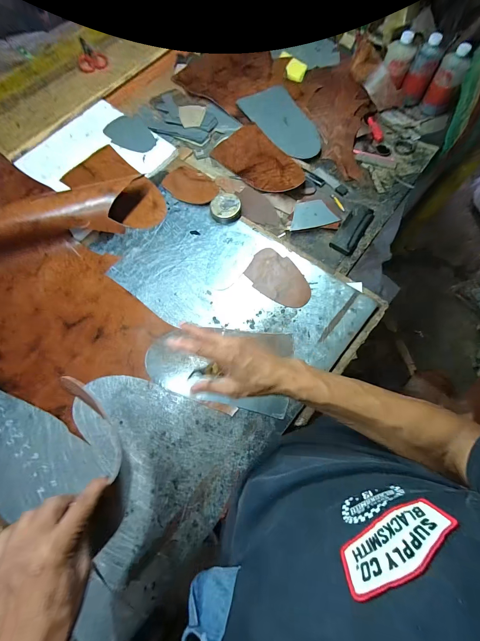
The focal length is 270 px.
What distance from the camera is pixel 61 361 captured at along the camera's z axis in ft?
1.901

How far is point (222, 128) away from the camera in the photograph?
0.823m

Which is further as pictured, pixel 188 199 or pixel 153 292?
pixel 188 199

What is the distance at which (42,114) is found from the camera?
77.1 centimetres

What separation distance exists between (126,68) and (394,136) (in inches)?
33.10

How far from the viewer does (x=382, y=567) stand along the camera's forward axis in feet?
0.579

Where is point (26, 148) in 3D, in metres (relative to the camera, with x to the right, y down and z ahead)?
(-0.583, -0.471, 0.747)

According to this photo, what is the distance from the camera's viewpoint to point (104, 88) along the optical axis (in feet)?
2.655

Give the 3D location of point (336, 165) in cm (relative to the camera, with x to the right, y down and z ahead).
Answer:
(27.6, -44.7, 78.6)

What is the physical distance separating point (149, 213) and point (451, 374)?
63.86 inches

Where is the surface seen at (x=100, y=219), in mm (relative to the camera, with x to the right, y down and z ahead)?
(-311, -224, 607)

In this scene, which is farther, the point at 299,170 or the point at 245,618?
the point at 299,170

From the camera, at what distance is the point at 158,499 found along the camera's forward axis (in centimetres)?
47.9

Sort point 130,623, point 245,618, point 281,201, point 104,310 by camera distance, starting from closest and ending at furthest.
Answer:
1. point 245,618
2. point 130,623
3. point 104,310
4. point 281,201

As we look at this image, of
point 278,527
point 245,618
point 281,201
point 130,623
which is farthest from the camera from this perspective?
point 281,201

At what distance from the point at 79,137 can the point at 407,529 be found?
3.430 feet

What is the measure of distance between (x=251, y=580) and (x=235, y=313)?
1.417ft

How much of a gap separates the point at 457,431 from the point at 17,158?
1.103 m

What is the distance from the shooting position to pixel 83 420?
531 millimetres

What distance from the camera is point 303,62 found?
0.898 meters

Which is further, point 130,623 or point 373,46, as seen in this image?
point 373,46

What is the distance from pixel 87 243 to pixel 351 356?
0.666 metres

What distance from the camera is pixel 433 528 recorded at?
0.174m
